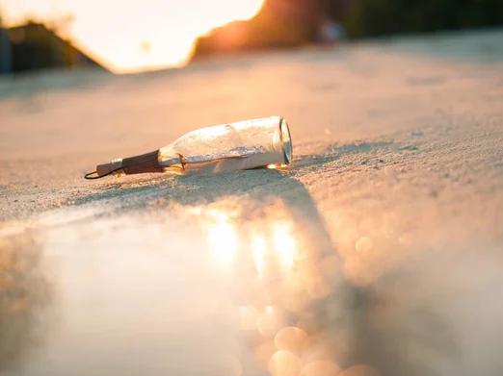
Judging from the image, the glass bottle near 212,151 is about 21.0 cm long.
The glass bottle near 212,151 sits 85.3 cm from the camera.
